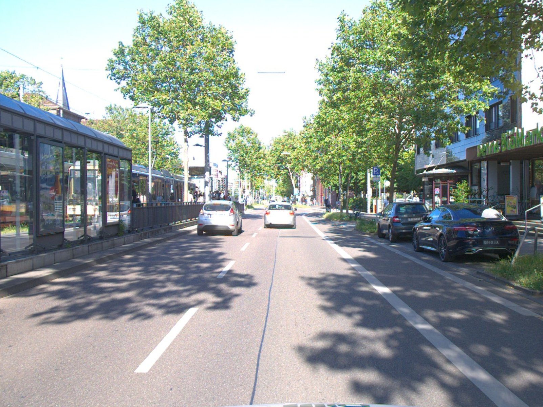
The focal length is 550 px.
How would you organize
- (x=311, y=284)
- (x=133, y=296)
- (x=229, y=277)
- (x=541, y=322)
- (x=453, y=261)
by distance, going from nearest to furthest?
(x=541, y=322) < (x=133, y=296) < (x=311, y=284) < (x=229, y=277) < (x=453, y=261)

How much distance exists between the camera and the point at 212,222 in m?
22.4

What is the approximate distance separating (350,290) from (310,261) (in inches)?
183

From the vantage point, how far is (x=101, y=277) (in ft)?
35.3

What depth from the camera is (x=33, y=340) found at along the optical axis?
20.0 ft

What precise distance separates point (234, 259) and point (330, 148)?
38.6 meters

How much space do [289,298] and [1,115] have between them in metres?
5.87

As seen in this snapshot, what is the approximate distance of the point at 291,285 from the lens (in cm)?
1012

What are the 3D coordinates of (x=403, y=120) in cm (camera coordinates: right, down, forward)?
(652, -392, 2689)

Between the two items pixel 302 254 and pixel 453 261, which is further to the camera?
pixel 302 254

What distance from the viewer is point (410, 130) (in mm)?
24534

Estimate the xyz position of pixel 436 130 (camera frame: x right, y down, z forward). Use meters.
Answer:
(7.33, -3.11, 24.06)

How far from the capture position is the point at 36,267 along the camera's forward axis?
1073 cm

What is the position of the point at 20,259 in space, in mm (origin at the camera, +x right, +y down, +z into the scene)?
(-4606, 981, 10328)

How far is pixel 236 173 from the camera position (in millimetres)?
65713

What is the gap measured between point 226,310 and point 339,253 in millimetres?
8904

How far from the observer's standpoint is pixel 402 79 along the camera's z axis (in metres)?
27.1

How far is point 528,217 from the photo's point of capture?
26.6 meters

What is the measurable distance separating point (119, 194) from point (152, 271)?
17.8 ft

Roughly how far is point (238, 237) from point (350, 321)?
50.6 ft

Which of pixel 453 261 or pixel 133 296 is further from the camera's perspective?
pixel 453 261

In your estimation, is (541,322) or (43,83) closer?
(541,322)

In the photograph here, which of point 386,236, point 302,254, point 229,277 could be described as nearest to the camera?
point 229,277
